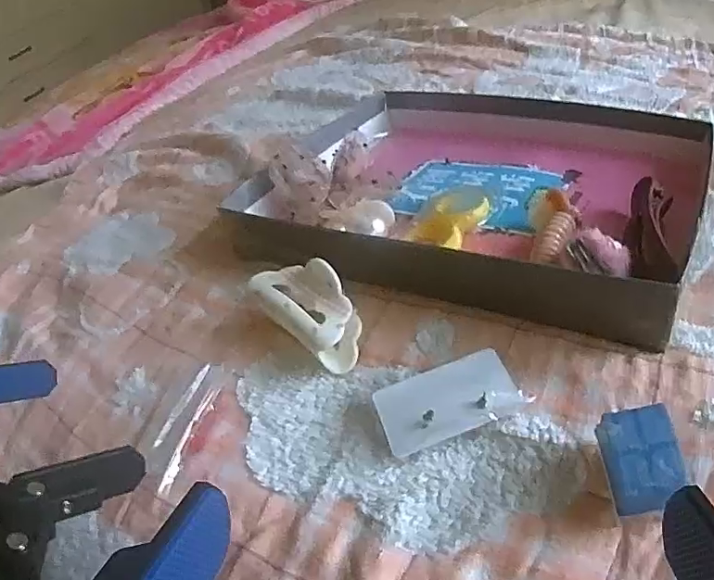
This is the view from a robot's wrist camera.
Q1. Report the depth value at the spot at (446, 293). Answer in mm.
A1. Estimated at 309 millimeters.

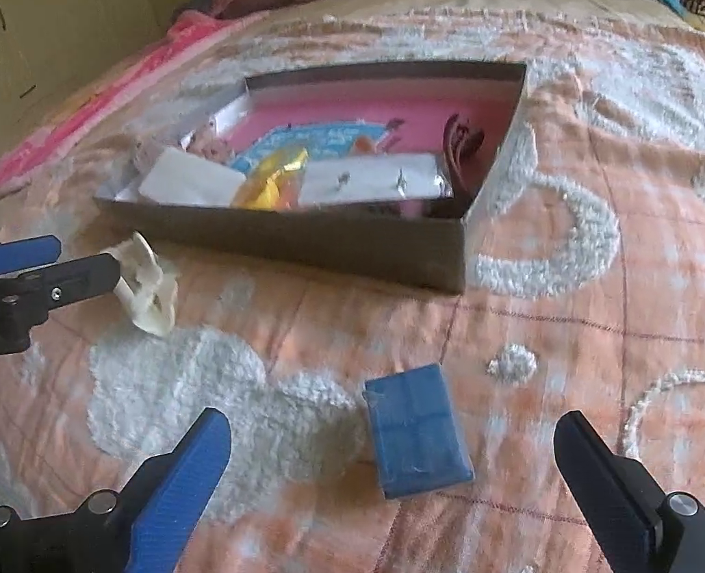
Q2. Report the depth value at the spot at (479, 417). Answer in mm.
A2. Estimated at 148 millimeters.

